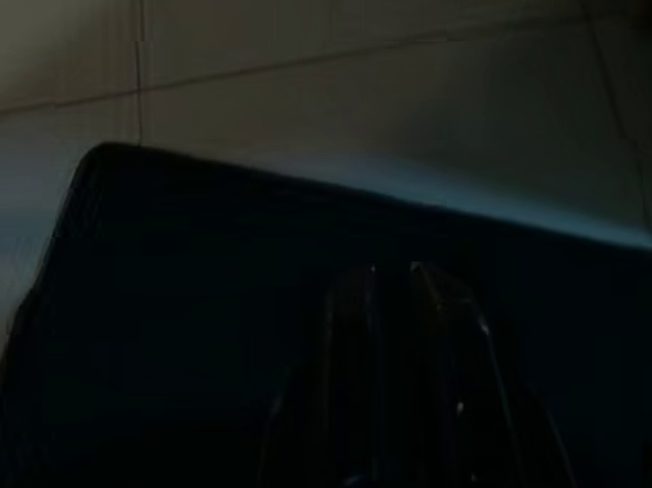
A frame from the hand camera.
The range from the camera to pixel (x=274, y=49) is 822 millimeters.
Looking through the camera, pixel (x=632, y=239) is about 722 millimeters away.
From the lens, pixel (x=248, y=138) is about 799 millimeters away.
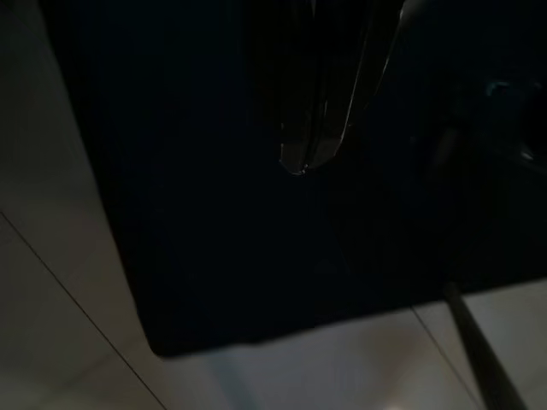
The range from the camera to pixel (x=296, y=166) is 101 millimeters.
Looking through the camera, pixel (x=340, y=126) is about 81 millimeters away.
From the lens, pixel (x=367, y=90) is about 74 millimeters away.
